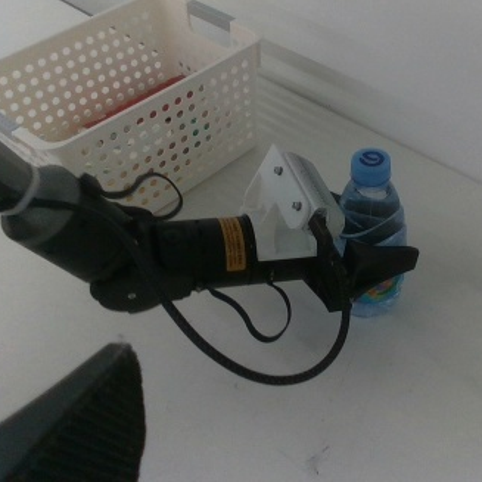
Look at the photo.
* **the bottle at [370, 202] left-right relation to gripper:** right
* **TCP to the bottle at [370, 202] along tool axis:** 38.1 cm
